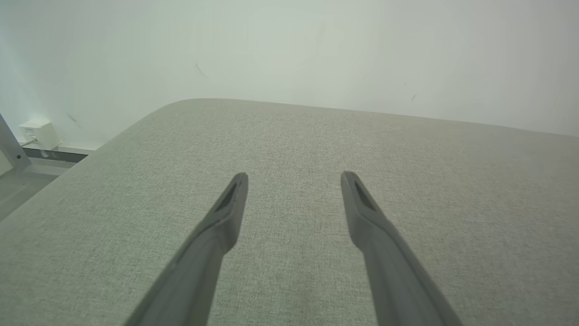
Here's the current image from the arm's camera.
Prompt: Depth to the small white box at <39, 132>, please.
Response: Roughly 753 mm from the viewpoint.

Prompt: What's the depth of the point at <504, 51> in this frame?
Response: I'd say 540 mm.

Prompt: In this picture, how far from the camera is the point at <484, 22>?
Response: It's roughly 516 mm from the lens.

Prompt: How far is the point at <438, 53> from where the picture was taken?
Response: Estimated at 559 mm.

